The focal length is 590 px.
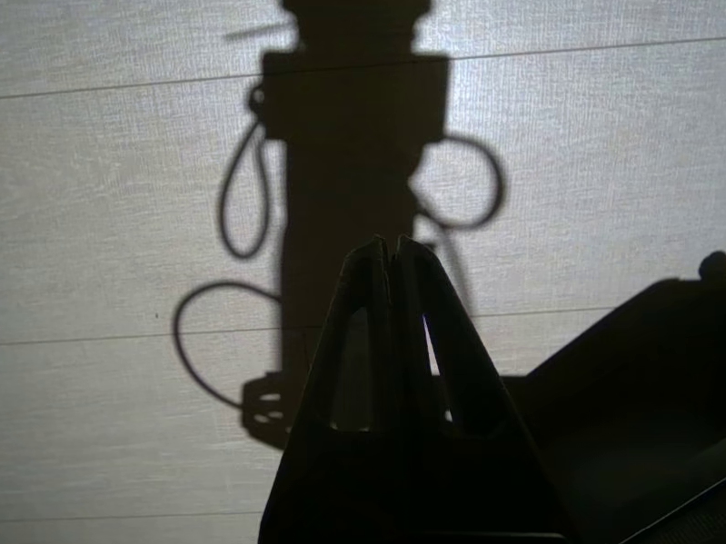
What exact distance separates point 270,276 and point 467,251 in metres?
0.154

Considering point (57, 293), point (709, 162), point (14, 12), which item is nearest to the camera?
point (14, 12)

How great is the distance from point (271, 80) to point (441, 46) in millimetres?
118

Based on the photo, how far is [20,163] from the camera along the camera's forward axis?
42.8cm

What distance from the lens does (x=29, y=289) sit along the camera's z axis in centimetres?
46.7

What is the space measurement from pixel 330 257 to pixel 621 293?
23.1 cm

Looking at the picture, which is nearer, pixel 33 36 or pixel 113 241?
pixel 33 36

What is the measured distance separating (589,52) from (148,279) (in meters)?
0.362

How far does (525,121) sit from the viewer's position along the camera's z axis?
423 millimetres

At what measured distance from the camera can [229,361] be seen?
1.616 feet

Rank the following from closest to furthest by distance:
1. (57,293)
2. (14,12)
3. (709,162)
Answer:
1. (14,12)
2. (709,162)
3. (57,293)

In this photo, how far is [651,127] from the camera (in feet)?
1.398

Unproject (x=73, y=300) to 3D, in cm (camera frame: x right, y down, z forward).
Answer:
(-23.6, 2.3, 47.0)

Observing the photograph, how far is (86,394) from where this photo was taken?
1.660 feet

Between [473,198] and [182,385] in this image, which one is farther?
[182,385]

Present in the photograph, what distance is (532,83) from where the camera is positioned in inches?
16.26

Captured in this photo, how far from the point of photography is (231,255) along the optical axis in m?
0.457

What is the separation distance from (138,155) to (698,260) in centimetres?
43.0

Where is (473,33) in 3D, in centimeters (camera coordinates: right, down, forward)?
(7.3, -16.0, 40.1)

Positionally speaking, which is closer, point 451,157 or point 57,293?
point 451,157

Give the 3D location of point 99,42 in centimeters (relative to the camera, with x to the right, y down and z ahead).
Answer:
(-18.0, -15.7, 39.7)

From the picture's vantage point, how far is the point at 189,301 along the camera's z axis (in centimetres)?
47.2

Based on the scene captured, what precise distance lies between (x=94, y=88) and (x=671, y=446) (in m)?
0.522
